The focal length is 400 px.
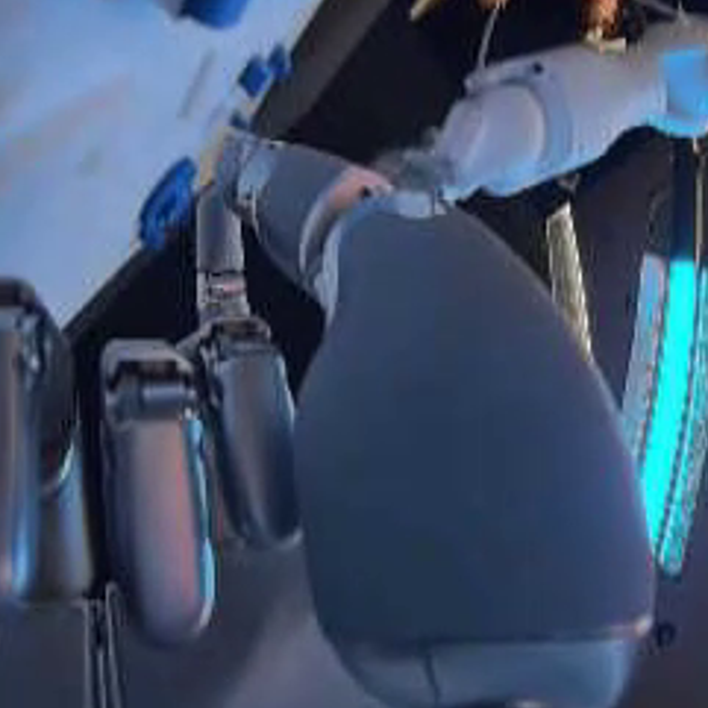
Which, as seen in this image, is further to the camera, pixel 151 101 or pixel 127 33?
pixel 151 101

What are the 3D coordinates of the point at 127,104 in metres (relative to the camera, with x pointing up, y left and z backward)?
(0.094, 0.106, -0.151)

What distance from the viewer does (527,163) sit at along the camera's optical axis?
36.2cm

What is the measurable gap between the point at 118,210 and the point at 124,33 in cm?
14.4

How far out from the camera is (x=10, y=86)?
7.9cm

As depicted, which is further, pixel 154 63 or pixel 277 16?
pixel 277 16

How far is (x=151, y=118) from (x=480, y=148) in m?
0.293

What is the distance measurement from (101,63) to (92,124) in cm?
3.1

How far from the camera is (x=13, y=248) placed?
13.2cm

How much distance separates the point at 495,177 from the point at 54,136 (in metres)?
0.364

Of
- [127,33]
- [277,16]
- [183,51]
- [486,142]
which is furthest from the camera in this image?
[486,142]

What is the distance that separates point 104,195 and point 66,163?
0.206 ft

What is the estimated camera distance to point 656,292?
0.507 meters

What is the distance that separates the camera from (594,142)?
371mm

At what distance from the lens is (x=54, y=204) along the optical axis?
0.147m

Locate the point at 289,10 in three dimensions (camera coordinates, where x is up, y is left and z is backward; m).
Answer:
(0.198, 0.042, -0.237)

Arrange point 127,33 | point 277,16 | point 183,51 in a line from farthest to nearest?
point 277,16, point 183,51, point 127,33

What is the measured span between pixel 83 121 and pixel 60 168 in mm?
21

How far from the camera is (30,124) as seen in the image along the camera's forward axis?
0.324ft

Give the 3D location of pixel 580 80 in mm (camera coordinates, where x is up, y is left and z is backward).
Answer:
(227, -253, -351)

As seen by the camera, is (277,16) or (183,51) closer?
(183,51)

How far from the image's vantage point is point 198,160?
320mm

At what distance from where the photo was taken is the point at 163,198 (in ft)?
0.909
